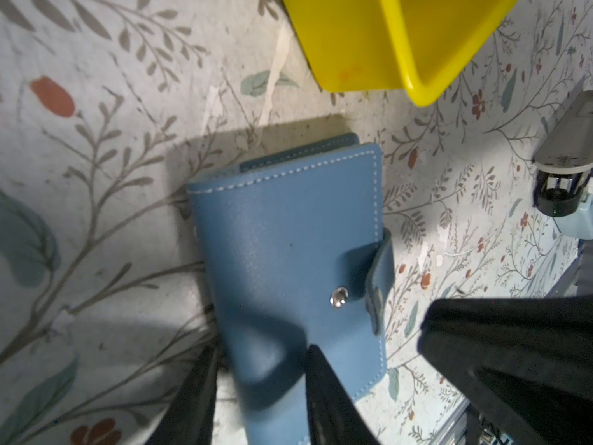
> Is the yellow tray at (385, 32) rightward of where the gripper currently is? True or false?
True
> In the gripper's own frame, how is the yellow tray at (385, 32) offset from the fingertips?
Right 3.1 cm, up 9.6 cm, forward 1.4 cm
